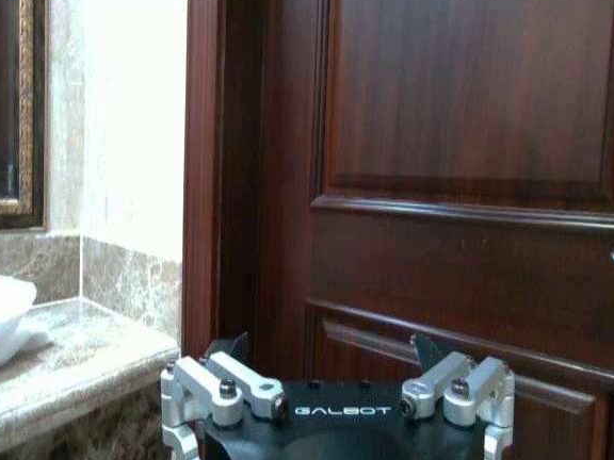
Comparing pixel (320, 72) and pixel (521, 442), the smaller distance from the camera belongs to pixel (521, 442).
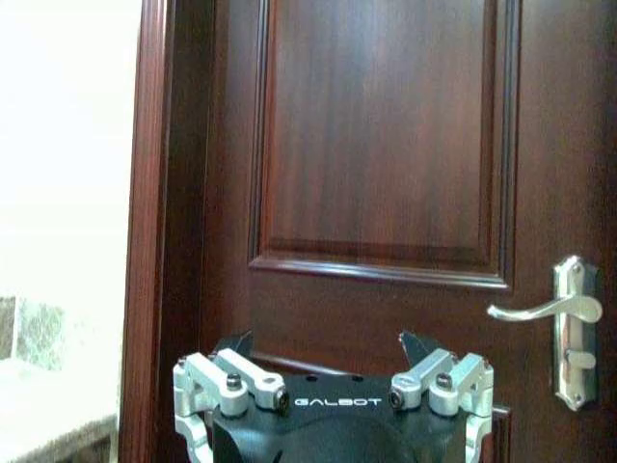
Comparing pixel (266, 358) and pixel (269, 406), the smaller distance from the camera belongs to pixel (269, 406).
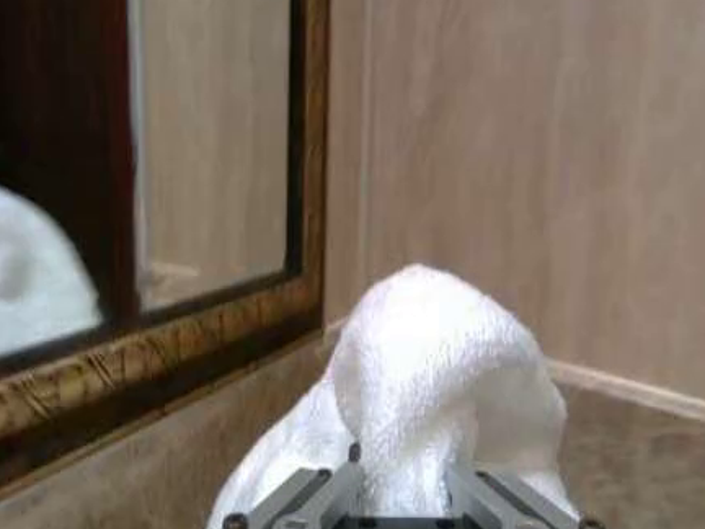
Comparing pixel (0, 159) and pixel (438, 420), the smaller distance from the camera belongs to pixel (438, 420).
